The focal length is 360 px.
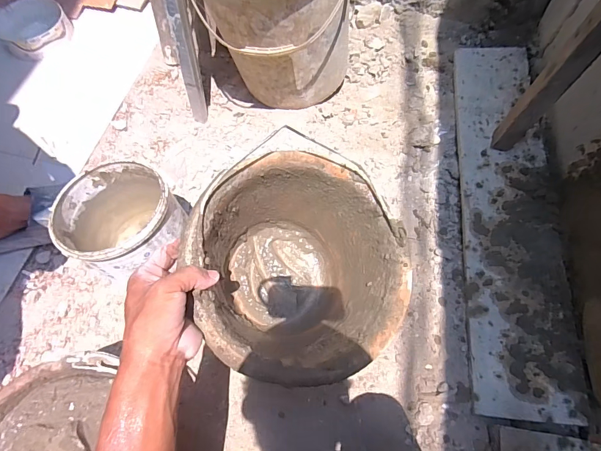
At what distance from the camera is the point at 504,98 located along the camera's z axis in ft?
2.749

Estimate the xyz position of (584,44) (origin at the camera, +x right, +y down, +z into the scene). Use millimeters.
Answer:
(439, -280, 553)

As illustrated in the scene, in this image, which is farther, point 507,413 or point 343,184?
point 507,413

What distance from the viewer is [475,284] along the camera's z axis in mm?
665

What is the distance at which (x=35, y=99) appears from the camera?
2.933 feet

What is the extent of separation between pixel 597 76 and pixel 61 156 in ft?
3.659

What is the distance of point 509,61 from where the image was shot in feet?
2.907

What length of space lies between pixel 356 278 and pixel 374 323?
0.086 meters

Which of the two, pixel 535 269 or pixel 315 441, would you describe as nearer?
pixel 315 441

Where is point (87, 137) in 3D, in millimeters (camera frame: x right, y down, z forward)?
(-512, -211, 876)

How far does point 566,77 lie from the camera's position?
60.1cm

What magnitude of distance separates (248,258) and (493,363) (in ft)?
1.484

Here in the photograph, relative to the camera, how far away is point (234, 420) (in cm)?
57.8

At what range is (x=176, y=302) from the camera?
0.998ft

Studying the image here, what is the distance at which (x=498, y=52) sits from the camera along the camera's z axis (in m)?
0.903

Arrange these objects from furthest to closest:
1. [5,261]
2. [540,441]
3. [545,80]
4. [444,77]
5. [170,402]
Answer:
[444,77], [5,261], [545,80], [540,441], [170,402]

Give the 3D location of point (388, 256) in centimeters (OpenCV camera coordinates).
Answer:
(10.7, 3.8, 43.2)

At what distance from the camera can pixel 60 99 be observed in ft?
2.966

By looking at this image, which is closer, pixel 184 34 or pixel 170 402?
pixel 170 402

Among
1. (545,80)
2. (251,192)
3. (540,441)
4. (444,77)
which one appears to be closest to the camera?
(251,192)

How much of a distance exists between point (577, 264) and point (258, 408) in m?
0.605

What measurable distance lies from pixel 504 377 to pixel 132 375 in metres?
0.578

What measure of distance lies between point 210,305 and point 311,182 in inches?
7.61
